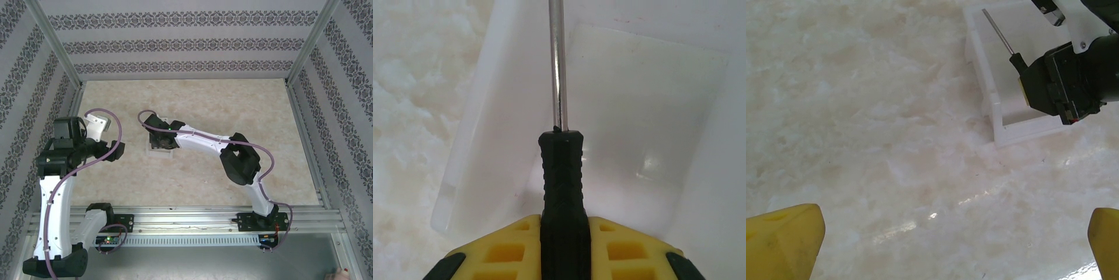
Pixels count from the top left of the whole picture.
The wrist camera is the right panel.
In which lateral direction, left or right, does the bin at pixel (978, 58) sit relative to the gripper?
right
How far forward until the jaws are level with the bin at pixel (978, 58) (cm)?
26.1
